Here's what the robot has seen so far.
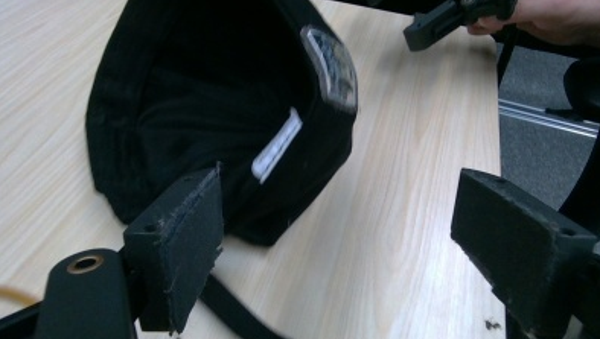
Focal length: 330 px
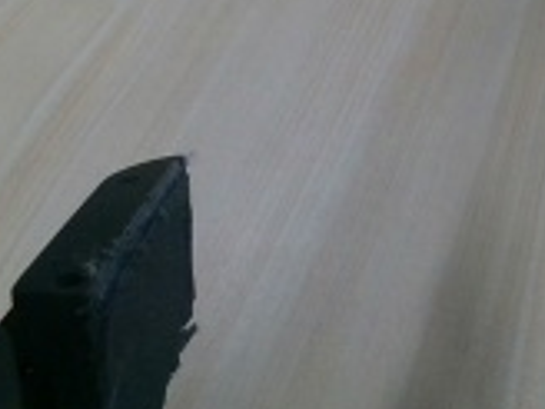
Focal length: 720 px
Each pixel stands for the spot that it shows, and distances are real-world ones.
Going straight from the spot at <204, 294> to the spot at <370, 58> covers 86 mm.
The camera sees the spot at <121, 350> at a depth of 79 mm.
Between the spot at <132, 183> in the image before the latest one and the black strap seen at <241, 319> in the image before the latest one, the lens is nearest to the black strap seen at <241, 319> in the image before the latest one.
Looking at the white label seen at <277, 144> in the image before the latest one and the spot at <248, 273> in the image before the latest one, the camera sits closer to the white label seen at <277, 144> in the image before the latest one.
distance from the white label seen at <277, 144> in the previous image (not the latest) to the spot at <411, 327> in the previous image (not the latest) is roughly 137 mm
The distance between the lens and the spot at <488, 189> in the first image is 82 mm.
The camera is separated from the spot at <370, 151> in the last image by 192 mm.
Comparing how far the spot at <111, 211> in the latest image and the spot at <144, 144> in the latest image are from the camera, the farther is the spot at <144, 144> in the latest image.
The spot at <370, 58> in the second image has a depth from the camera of 210 mm.
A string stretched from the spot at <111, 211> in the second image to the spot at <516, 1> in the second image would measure 171 mm.
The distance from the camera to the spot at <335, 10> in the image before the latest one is 399 mm.
